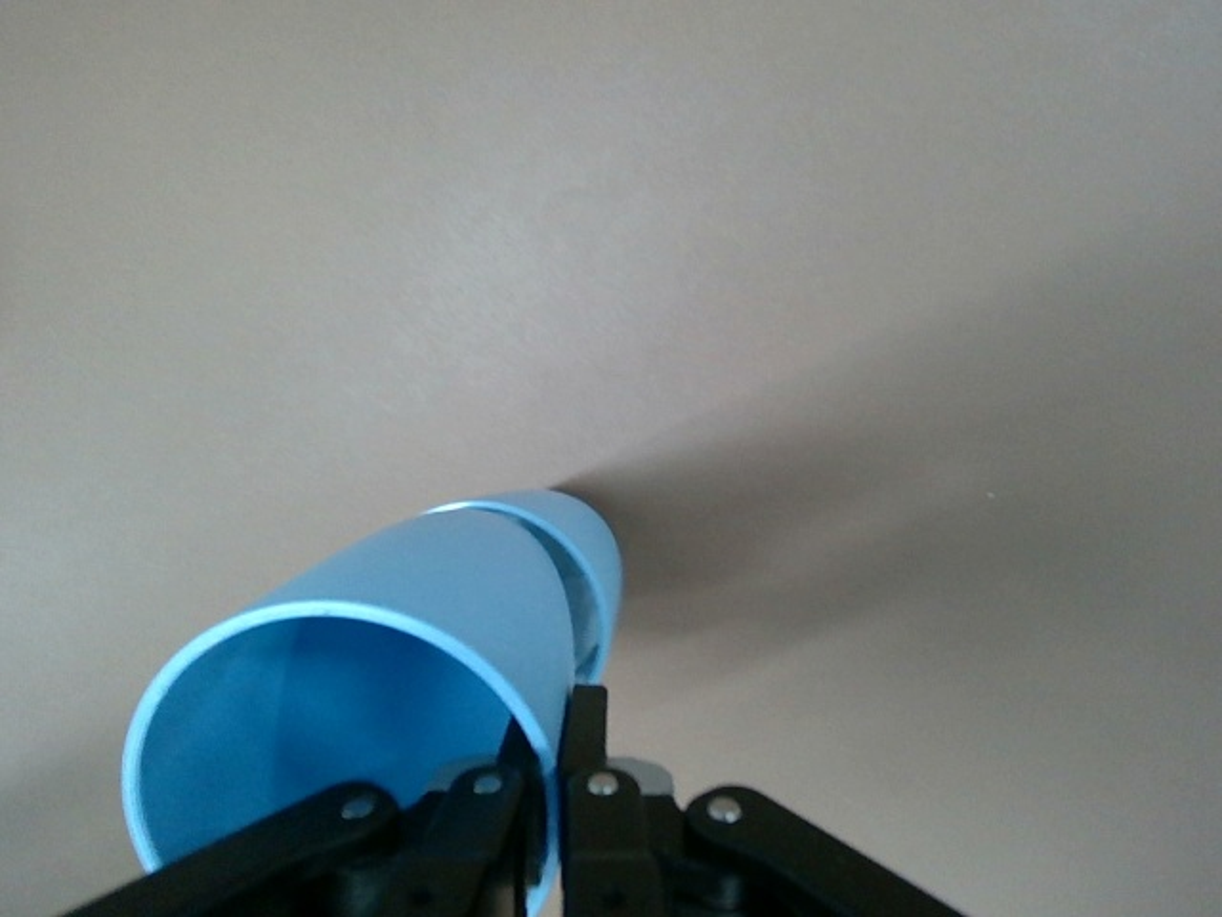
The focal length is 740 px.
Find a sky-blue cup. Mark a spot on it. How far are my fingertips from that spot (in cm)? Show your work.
Where the fingertips would meet: at (567, 730), depth ≈ 16.4 cm
Sky-blue cup: at (388, 667), depth ≈ 20.9 cm
Forward = object depth − fingertip depth = 20.9 − 16.4 = 4.5 cm
Right of the fingertips ≈ -5.4 cm
Down from the fingertips ≈ -0.1 cm
Straight-line distance = √(forward² + right² + down²) = √(4.5² + (-5.4)² + (-0.1)²) = 7.0 cm
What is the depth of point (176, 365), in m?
0.34
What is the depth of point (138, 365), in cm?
34.2
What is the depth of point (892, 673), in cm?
31.9
